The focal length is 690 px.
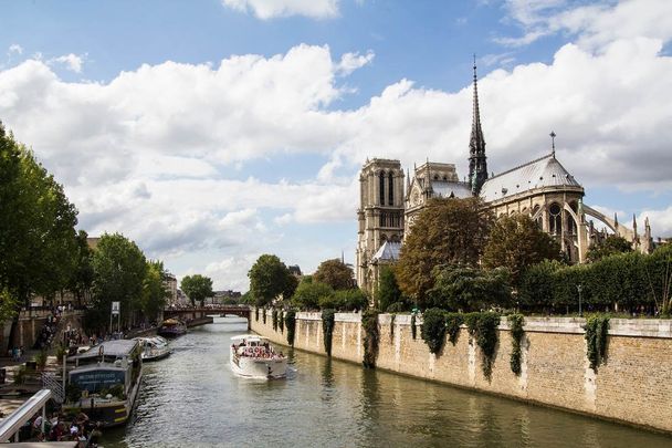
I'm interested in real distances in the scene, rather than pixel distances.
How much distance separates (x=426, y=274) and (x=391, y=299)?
1832cm

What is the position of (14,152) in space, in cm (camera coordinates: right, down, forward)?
(-1798, -402, 3859)

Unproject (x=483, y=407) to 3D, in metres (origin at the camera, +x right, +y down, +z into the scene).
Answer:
(7.40, 9.20, 34.56)

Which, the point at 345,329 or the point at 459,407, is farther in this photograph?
the point at 345,329

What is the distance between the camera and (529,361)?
116 ft

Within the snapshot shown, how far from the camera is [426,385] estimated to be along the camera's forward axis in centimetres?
4291

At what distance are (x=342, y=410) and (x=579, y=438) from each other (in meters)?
11.9

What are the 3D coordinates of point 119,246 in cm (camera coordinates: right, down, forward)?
(-2481, 254, 7912)

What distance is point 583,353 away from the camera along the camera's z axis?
1247 inches

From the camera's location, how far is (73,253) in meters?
52.8

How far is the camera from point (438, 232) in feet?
202

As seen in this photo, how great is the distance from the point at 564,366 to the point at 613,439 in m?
6.14

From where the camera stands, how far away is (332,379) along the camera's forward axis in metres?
47.3

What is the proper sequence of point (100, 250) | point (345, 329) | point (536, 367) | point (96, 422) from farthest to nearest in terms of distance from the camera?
point (100, 250) → point (345, 329) → point (536, 367) → point (96, 422)

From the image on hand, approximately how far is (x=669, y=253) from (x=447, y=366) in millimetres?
14966

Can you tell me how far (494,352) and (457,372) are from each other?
402 cm

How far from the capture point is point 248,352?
5200 cm

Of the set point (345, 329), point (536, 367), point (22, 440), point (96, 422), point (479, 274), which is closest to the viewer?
point (22, 440)

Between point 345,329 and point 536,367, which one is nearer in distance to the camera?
point 536,367

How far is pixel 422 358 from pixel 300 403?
11624mm

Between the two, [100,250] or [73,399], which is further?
[100,250]

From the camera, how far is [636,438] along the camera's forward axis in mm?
26641

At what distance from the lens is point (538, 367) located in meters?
34.5
